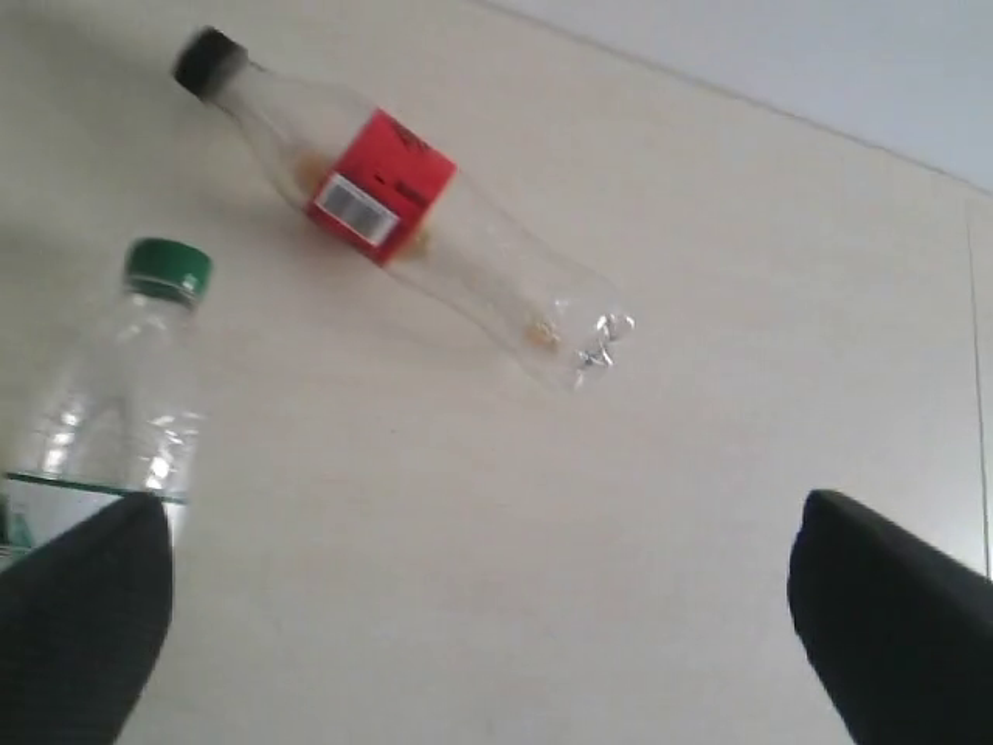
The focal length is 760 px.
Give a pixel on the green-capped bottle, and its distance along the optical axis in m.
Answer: (x=101, y=421), 0.33 meters
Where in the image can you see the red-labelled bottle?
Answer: (x=396, y=218)
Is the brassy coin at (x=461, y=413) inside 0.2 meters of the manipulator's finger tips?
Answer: brassy coin not found
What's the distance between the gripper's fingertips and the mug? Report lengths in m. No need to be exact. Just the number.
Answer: not in frame
